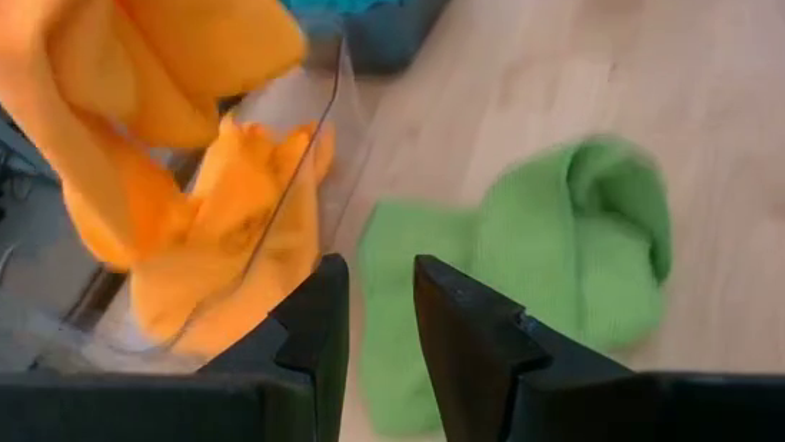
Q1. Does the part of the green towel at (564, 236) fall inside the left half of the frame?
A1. No

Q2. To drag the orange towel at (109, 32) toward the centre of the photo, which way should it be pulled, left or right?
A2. Right

